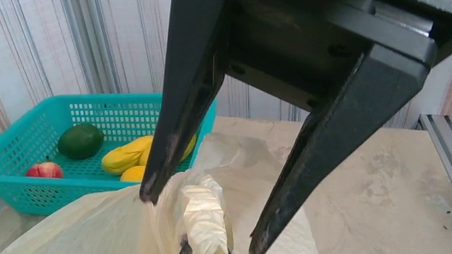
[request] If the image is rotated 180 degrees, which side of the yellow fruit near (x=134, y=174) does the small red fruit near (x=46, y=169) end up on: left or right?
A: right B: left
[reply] A
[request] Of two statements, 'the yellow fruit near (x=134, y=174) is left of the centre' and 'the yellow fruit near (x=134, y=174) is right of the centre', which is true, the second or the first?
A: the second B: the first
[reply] B
